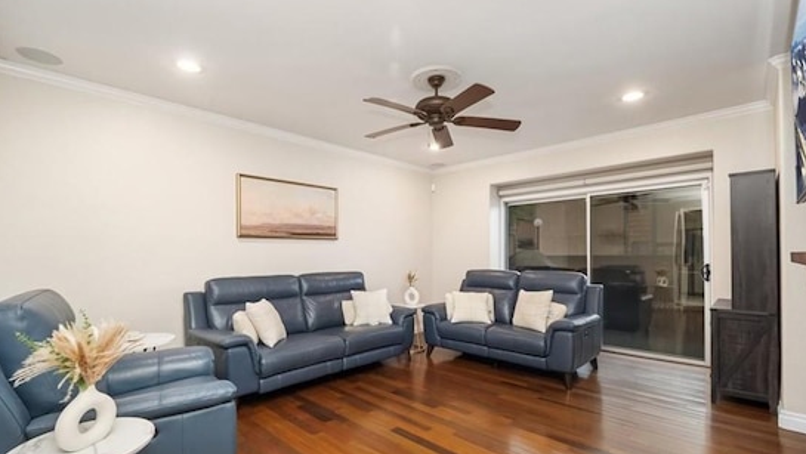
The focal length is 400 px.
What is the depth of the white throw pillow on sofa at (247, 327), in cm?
341.1
